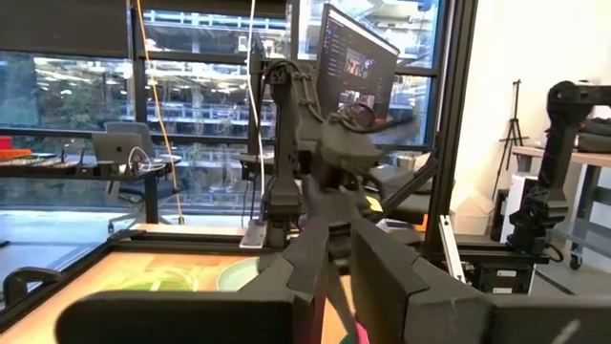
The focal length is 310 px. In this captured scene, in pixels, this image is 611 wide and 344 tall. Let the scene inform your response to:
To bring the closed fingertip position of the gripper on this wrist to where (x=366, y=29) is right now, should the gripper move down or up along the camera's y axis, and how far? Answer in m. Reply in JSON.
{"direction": "up", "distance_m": 0.542}

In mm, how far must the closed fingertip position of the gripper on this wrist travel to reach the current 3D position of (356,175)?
240

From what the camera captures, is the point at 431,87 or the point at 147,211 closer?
the point at 147,211

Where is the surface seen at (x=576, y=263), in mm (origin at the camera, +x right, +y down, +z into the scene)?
(2496, 822, 2848)

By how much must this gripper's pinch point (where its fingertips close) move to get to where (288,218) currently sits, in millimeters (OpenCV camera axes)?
(-53, 75, 564)

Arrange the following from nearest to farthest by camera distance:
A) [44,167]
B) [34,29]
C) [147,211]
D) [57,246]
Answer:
1. [44,167]
2. [147,211]
3. [57,246]
4. [34,29]

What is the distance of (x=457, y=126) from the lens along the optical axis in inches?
25.88

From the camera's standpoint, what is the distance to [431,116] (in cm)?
345.6

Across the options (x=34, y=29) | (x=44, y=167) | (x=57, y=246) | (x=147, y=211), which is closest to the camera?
(x=44, y=167)

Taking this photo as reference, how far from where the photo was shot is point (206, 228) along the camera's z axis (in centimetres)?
80.1

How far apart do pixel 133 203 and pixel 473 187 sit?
11.024ft

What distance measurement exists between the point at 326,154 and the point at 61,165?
2062 mm

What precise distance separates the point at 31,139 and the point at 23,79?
60.4 centimetres

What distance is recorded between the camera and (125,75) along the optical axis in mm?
3135

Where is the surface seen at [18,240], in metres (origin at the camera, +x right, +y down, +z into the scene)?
(-2.448, 0.552, 2.585)

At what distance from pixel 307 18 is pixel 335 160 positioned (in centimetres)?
331.9

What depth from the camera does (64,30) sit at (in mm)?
2958

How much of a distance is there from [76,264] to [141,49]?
3096 millimetres

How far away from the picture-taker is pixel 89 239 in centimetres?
268.2

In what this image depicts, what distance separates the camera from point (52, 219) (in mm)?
3062

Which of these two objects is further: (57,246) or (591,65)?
(591,65)

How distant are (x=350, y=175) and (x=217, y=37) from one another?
10.758ft

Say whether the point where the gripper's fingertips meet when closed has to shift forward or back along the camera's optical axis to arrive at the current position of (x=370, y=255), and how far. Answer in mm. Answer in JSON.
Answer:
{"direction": "back", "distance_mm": 30}

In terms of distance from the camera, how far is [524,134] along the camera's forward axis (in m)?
3.19

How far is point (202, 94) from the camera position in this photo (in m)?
3.24

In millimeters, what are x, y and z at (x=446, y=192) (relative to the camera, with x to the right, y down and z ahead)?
(309, 39, 690)
